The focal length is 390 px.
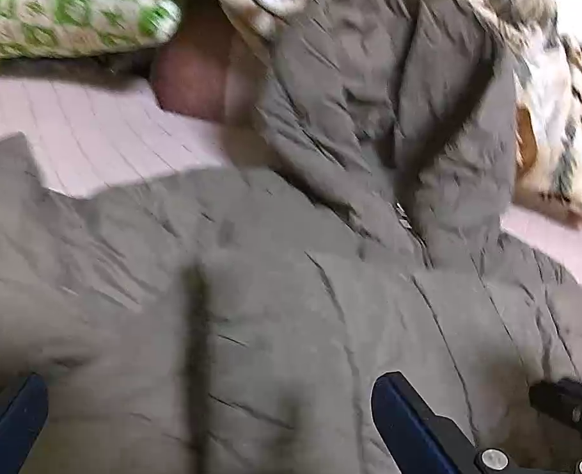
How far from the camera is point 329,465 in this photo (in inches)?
5.77

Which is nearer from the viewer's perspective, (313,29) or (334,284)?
(334,284)

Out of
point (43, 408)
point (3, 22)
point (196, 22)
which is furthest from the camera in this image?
point (196, 22)

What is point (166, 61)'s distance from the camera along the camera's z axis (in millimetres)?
455

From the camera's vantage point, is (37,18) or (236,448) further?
(37,18)

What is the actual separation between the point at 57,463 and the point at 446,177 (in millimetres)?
360

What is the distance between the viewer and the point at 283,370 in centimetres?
15.2

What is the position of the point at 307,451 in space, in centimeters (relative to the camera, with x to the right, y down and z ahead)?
(1.0, 8.7, 14.5)

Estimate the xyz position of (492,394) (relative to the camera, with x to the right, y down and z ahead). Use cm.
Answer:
(12.8, 9.1, 20.5)

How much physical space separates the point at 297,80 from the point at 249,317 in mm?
228

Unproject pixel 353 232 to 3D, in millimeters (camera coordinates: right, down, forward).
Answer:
(48, -3, 299)

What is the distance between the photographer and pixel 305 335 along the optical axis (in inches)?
6.61

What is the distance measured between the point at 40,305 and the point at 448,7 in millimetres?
440

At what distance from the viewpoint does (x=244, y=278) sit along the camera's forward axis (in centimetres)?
18.2

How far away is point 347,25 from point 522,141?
0.989 feet

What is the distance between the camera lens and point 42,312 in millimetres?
150

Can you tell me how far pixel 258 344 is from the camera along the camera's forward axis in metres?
0.16

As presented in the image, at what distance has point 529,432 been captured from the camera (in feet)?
0.63

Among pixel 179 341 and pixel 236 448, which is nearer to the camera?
pixel 236 448

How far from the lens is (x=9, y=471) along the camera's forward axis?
6.4 cm

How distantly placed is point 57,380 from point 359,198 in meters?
0.25

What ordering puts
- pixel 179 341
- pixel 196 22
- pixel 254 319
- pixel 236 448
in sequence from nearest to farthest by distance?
pixel 236 448
pixel 254 319
pixel 179 341
pixel 196 22
